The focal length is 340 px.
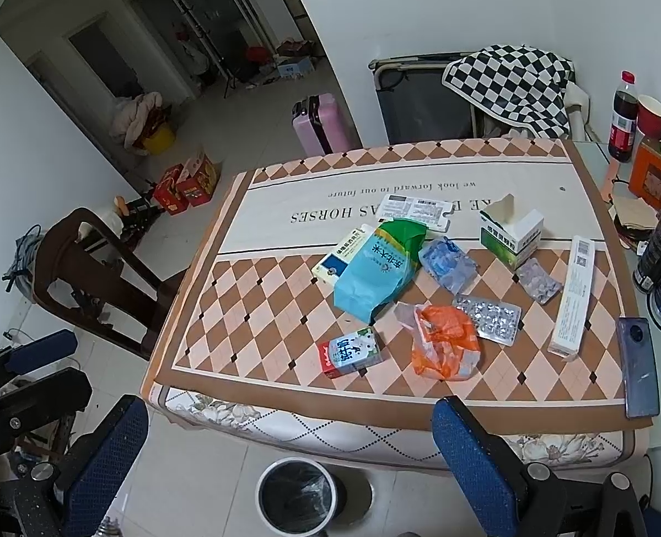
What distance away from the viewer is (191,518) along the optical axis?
1.053 m

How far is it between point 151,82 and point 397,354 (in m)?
5.040

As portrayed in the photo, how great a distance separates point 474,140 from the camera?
733 mm

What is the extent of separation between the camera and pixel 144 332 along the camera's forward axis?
1.804 m

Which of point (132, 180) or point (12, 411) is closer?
point (12, 411)

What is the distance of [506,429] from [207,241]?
2.494ft

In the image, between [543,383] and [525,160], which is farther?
[525,160]

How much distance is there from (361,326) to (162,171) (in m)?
3.220

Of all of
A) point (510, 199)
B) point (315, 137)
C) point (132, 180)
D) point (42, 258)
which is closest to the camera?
point (510, 199)

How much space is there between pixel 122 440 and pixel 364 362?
16.77 inches

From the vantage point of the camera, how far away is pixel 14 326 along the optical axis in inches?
58.45

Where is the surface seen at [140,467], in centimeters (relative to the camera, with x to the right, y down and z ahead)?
(-90.9, 96.5, 125.8)

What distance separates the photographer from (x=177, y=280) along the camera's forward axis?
4.233ft

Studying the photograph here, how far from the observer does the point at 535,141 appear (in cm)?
67.3

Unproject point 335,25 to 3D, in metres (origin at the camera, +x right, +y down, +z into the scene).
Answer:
(0.055, -1.015, 1.151)

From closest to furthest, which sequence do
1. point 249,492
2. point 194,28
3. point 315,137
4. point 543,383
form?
point 543,383 → point 249,492 → point 315,137 → point 194,28

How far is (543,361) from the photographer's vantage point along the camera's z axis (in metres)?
0.409

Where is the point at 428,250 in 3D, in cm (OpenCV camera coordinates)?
(16.3, -3.2, 55.2)

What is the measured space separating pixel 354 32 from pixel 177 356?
4.435 ft

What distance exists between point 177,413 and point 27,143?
240.8 cm

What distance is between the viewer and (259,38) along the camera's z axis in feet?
11.778

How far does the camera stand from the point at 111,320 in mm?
1990

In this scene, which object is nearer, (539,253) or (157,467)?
(539,253)
